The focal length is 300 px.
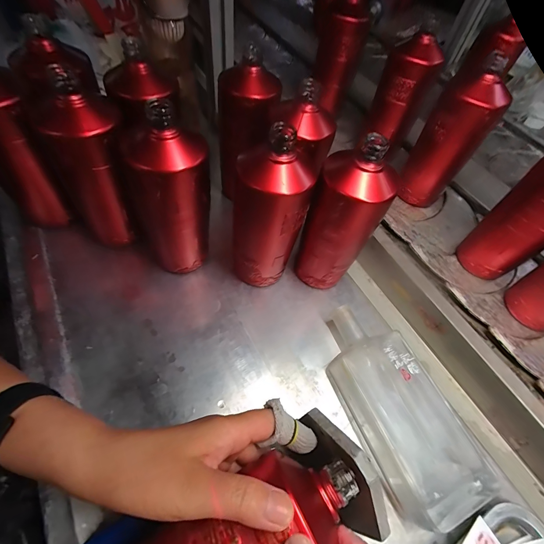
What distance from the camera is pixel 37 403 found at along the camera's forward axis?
0.211 metres

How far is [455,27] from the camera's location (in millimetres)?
799

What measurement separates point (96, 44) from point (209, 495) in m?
0.712

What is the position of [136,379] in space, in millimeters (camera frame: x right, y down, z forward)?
(-149, 118, 329)

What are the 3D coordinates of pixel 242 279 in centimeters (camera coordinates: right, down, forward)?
(-4.0, 1.0, 40.5)

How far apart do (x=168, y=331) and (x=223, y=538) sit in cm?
23.3

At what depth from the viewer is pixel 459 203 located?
0.535m

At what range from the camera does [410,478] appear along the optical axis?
0.283 metres

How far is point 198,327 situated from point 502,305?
42.3 centimetres

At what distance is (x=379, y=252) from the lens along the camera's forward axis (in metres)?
0.457

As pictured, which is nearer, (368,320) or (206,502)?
(206,502)

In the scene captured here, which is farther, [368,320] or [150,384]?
[368,320]

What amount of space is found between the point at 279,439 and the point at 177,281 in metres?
0.251

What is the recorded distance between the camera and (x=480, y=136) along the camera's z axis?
1.340ft

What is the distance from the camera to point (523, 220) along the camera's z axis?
1.223 feet

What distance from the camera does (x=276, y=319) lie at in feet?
1.302

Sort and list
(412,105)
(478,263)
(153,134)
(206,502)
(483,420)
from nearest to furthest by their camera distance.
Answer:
(206,502)
(153,134)
(483,420)
(478,263)
(412,105)

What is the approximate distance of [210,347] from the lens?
36.3 centimetres

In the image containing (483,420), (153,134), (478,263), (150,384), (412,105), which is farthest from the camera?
(412,105)

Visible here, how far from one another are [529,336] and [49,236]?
26.34 inches

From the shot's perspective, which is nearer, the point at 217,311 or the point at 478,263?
the point at 217,311

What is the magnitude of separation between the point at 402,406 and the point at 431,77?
479mm

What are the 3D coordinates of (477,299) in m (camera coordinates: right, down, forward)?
(0.291, 0.039, 0.421)
